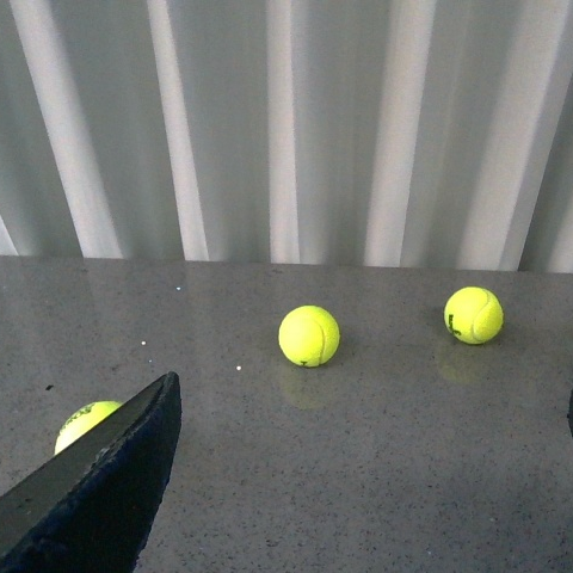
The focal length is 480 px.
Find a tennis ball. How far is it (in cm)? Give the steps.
Location: (308, 334)
Endpoints: (282, 349), (336, 322)
Size in the image = sqrt((336 - 282)**2 + (349 - 322)**2) = 60 px
Actual size ~ 6.6 cm
Depth = focal length * actual size / size in the image = 480 * 6.6 / 60 = 52.8 cm
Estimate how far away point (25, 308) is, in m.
0.610
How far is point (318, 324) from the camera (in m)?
0.507
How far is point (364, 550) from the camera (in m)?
0.356
